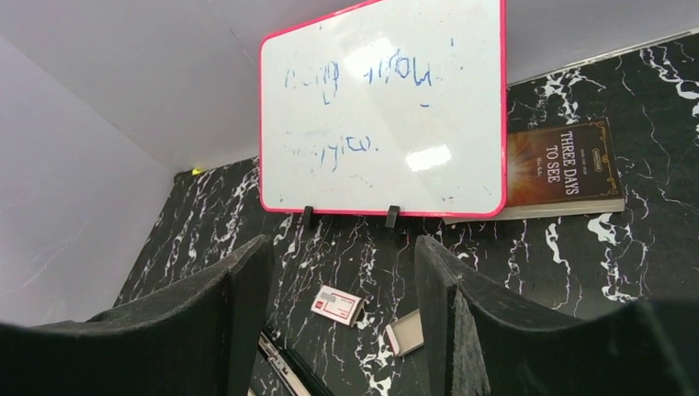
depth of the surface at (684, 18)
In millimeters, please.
539
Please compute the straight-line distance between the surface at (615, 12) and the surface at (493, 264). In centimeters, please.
41.1
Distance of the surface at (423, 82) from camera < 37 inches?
yes
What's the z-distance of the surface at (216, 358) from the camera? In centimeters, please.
9.0
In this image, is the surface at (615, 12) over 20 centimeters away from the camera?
yes
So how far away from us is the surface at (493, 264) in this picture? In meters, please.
0.473
